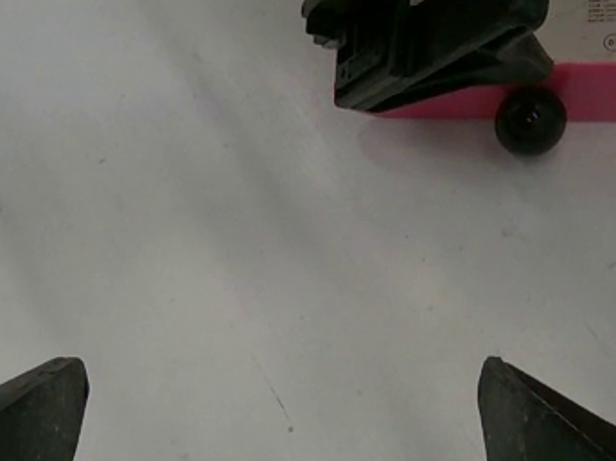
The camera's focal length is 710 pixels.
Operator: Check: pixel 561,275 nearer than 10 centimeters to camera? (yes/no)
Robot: no
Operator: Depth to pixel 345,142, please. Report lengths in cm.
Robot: 36.0 centimeters
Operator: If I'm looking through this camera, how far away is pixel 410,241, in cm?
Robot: 33.1 centimeters
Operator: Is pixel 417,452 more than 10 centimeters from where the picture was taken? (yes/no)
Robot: yes
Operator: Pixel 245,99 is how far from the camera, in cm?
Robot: 38.6 centimeters
